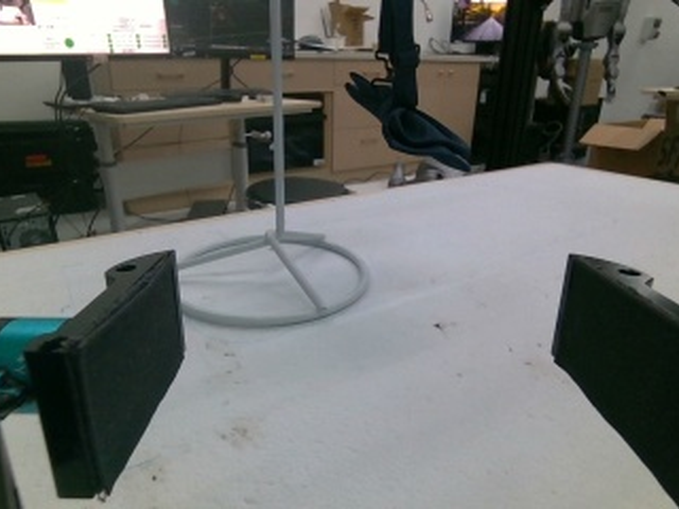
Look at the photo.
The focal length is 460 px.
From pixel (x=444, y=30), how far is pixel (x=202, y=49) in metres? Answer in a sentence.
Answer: The straight-line distance between pixel (x=444, y=30) and pixel (x=202, y=49) is 2.10 m.
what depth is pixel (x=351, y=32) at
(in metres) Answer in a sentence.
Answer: The image puts pixel (x=351, y=32) at a depth of 2.73 m.
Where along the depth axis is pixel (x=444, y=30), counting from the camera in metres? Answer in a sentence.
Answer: The camera sees pixel (x=444, y=30) at a depth of 3.16 m.
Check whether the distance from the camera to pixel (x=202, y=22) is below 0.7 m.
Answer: No
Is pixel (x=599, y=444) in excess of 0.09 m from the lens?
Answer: Yes
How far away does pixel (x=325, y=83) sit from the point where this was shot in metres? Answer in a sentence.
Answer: In this image, the depth of pixel (x=325, y=83) is roughly 2.41 m.
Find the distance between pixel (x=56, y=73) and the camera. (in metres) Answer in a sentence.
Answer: In this image, the depth of pixel (x=56, y=73) is roughly 2.46 m.
